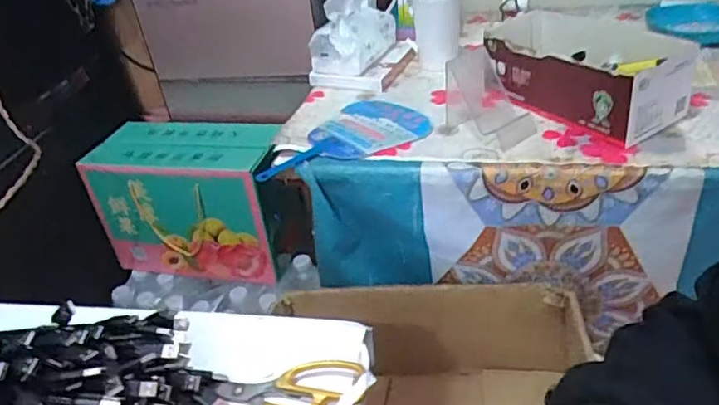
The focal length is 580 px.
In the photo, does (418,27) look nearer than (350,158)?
No

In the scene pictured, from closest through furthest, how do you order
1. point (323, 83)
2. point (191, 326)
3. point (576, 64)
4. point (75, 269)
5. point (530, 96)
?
point (191, 326)
point (576, 64)
point (530, 96)
point (323, 83)
point (75, 269)

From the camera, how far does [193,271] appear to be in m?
1.068

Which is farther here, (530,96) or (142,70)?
(142,70)

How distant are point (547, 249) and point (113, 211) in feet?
2.398

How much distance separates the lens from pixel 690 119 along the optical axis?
0.746m

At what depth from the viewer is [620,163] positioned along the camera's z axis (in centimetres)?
69.1

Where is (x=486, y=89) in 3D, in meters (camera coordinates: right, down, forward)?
(0.185, -0.165, 0.853)

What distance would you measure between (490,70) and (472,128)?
0.325 ft

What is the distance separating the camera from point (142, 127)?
1.064 metres

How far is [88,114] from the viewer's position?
1.050 meters

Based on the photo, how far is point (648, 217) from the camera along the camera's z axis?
0.711 metres

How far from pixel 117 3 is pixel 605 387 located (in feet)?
3.390

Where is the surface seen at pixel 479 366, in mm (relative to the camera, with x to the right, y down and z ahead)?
(179, 245, 873)

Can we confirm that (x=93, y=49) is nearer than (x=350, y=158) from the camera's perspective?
No

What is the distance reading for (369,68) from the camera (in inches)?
36.61

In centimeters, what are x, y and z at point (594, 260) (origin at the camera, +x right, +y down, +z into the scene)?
(30.8, 7.6, 76.6)

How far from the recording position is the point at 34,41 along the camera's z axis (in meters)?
0.956

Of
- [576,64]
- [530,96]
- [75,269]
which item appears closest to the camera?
[576,64]

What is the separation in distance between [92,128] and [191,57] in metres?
0.225

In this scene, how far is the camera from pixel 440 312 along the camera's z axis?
832mm

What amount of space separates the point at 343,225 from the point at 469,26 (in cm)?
55.6

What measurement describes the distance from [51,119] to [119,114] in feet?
0.374
